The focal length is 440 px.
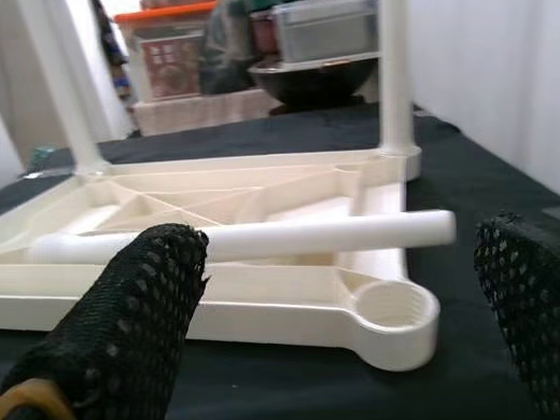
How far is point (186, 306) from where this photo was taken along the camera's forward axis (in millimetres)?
87

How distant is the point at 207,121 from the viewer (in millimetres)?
1110

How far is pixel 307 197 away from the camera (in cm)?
42.4

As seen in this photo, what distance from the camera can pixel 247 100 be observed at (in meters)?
1.074

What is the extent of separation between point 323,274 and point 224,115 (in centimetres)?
90.9

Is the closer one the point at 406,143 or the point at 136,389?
the point at 136,389

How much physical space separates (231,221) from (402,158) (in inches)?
7.20

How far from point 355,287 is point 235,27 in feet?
3.151

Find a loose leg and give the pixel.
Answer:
(281, 237)

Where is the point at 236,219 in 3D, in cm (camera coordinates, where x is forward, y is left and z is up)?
(38.5, 3.8, -0.8)

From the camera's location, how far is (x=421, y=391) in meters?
0.199

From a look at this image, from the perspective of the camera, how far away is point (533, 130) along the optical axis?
0.488 m

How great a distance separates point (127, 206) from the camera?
0.426m

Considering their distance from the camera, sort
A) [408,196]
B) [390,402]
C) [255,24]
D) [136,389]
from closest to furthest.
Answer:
1. [136,389]
2. [390,402]
3. [408,196]
4. [255,24]

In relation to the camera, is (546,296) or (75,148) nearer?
(546,296)

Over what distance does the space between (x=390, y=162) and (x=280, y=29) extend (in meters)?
0.539

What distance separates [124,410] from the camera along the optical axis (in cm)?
6.4

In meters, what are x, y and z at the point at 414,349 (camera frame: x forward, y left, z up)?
(0.206, -0.065, -0.067)
